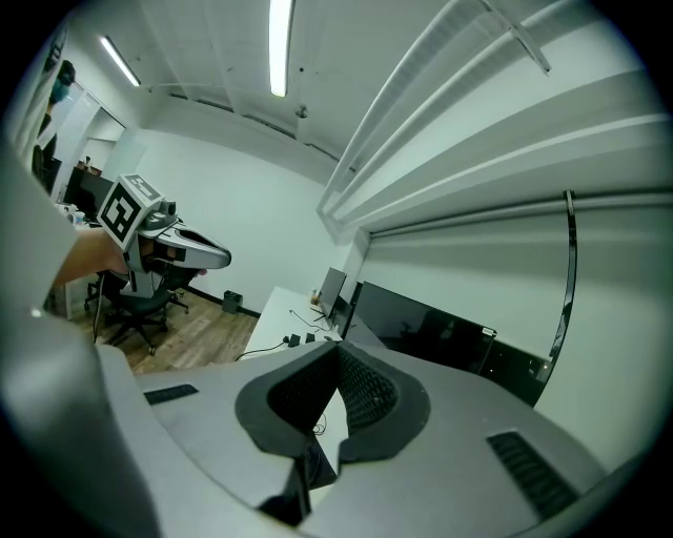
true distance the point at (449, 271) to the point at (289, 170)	2.8 metres
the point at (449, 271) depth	0.8 metres
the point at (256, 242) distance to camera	2.4 metres
